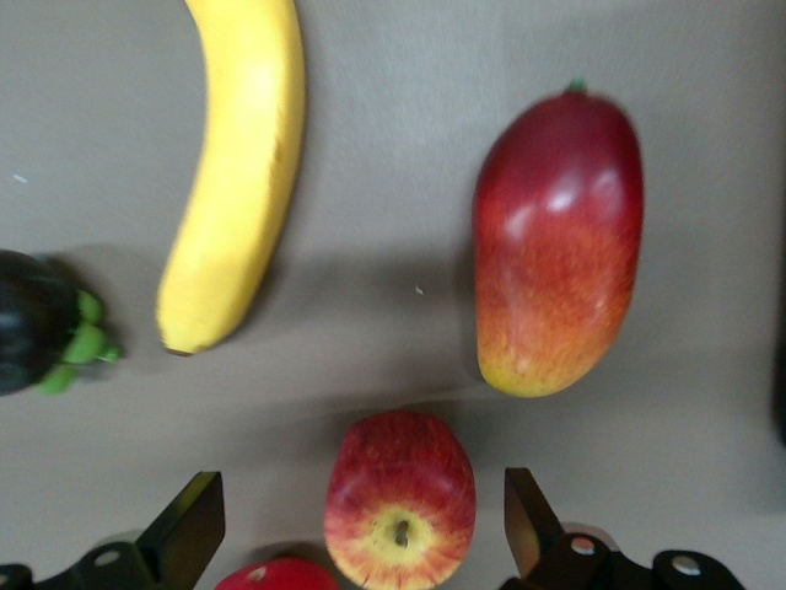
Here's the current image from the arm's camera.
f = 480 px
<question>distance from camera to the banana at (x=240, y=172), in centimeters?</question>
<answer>Approx. 17.9 centimeters</answer>
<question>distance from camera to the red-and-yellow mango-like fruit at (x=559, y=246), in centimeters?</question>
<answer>Approx. 16.2 centimeters</answer>
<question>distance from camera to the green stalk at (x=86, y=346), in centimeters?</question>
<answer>Approx. 21.4 centimeters</answer>
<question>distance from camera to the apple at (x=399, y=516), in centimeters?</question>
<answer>Approx. 18.7 centimeters</answer>
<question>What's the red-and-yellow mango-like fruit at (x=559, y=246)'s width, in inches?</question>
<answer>Approx. 2.3 inches</answer>
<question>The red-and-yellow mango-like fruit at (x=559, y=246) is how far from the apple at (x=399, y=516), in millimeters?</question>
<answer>Approx. 120 millimeters</answer>
